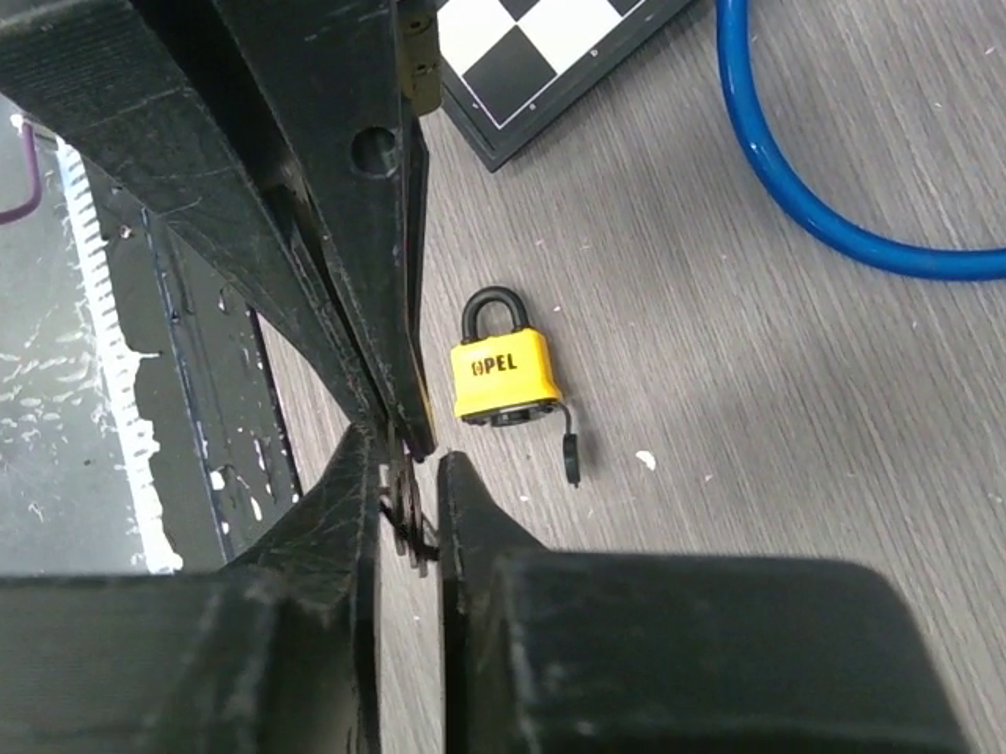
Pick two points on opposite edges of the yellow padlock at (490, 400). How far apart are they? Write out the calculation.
Actual size ≈ 4.9 cm
Endpoints: (454, 413), (554, 379)
Size in the image = √((554 − 454)² + (413 − 379)²) = 106 px
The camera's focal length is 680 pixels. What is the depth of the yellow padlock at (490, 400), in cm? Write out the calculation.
Depth = focal length × actual size ÷ size in the image = 680 × 4.9 ÷ 106 = 31.4 cm
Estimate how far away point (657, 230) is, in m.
0.314
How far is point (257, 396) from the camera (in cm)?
40.9
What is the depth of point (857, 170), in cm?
28.1
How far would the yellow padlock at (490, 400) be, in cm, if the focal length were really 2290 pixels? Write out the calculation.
Depth = focal length × actual size ÷ size in the image = 2290 × 4.9 ÷ 106 = 105.9 cm
